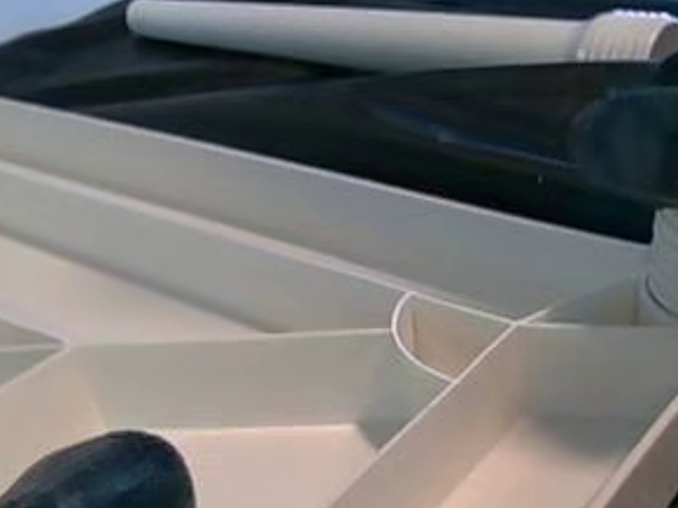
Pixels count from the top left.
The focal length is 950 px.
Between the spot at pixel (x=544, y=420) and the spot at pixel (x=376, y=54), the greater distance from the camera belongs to the spot at pixel (x=376, y=54).
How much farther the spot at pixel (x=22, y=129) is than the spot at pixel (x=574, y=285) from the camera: 170 mm.
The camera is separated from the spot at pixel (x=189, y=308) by 319 mm.
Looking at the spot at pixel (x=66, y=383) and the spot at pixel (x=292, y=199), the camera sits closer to the spot at pixel (x=66, y=383).
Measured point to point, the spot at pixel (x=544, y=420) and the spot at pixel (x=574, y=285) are 43 mm apart.
